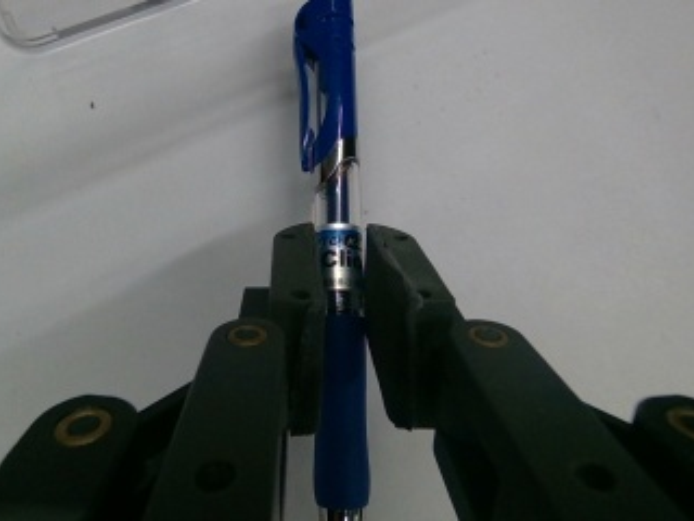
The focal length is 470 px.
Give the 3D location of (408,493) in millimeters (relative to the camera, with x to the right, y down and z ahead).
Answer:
(16, 60, 122)

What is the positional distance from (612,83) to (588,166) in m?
0.04

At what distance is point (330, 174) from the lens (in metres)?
0.10

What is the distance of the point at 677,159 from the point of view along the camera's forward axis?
0.18 metres

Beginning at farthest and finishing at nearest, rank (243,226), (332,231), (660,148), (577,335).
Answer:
(660,148) → (577,335) → (243,226) → (332,231)

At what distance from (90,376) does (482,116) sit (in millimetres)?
137

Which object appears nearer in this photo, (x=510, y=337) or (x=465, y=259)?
(x=510, y=337)

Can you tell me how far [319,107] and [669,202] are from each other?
136mm

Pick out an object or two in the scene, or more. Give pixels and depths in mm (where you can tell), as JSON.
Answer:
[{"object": "blue pen", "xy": [339, 185], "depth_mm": 101}, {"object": "clear box", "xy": [66, 22]}]

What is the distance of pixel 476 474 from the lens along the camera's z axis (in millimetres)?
68

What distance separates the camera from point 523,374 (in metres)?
0.07

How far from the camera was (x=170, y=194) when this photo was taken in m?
0.12

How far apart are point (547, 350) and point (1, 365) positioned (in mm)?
144

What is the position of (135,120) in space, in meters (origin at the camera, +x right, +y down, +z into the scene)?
(-0.057, -0.038, 0.122)

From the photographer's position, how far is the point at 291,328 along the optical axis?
3.06 inches

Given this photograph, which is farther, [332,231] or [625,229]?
[625,229]

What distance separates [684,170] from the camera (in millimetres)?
177

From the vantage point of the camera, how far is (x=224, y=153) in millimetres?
127
